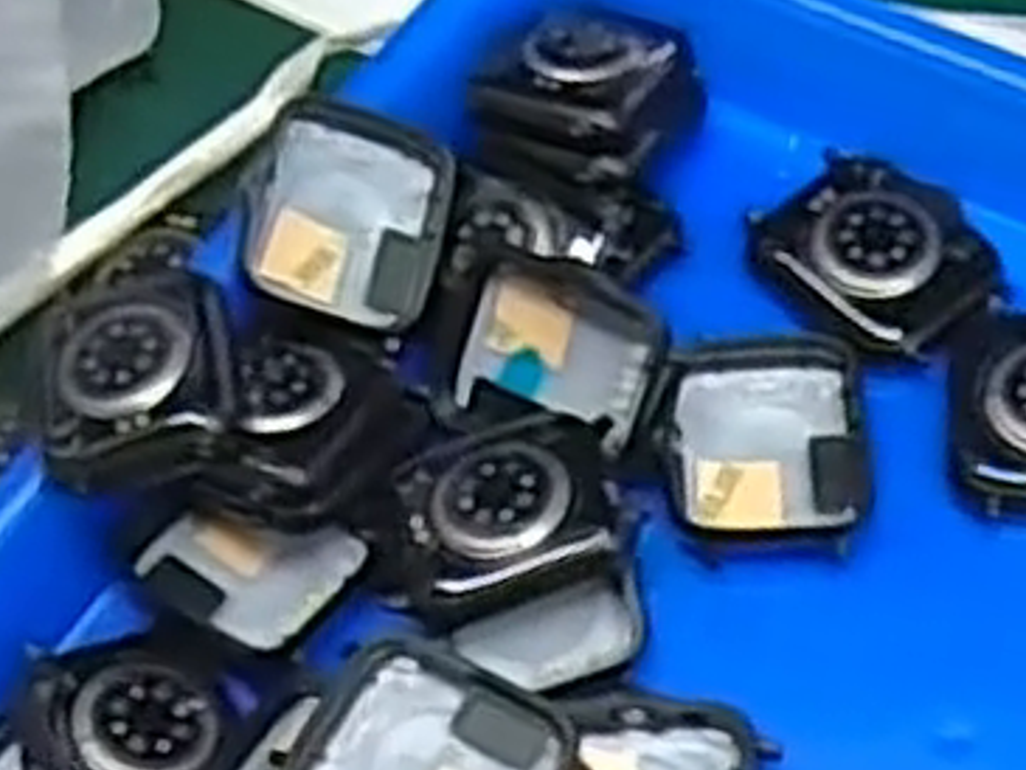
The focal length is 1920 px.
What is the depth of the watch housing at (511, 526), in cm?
34.1
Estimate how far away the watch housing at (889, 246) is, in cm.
37.4
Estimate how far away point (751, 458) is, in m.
0.351
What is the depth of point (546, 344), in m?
0.352
